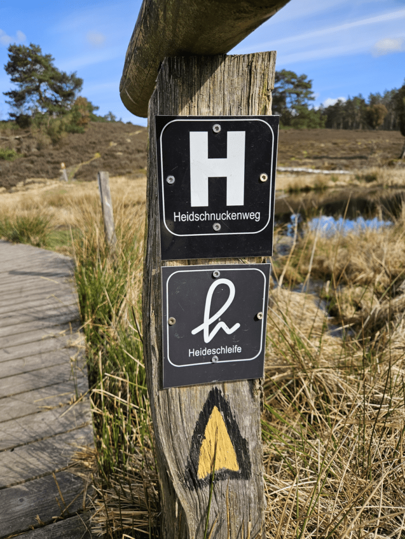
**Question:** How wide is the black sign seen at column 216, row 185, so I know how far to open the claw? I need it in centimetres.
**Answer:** Around 9.8 cm across.

